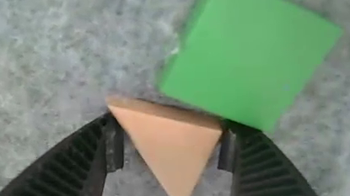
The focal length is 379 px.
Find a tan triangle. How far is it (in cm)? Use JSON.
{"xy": [170, 143], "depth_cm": 11.3}
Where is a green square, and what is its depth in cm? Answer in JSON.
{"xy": [246, 59], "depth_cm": 9.7}
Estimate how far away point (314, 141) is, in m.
0.121
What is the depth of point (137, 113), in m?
0.109
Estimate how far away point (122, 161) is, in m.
0.118
